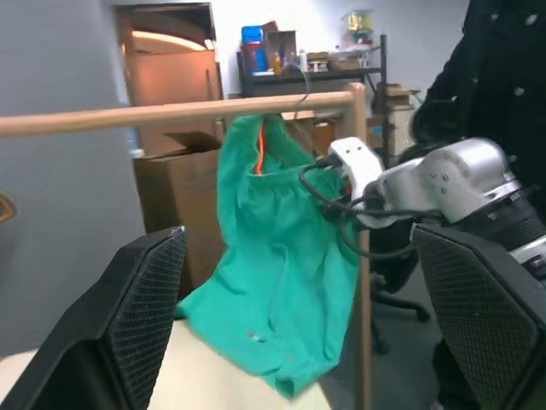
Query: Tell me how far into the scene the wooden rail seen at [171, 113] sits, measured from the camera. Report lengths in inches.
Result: 19.4 inches.
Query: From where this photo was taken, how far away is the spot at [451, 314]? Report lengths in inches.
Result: 3.3 inches.
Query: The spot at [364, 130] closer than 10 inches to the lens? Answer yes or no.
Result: No.
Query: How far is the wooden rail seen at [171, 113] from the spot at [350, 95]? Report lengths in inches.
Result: 11.6 inches.
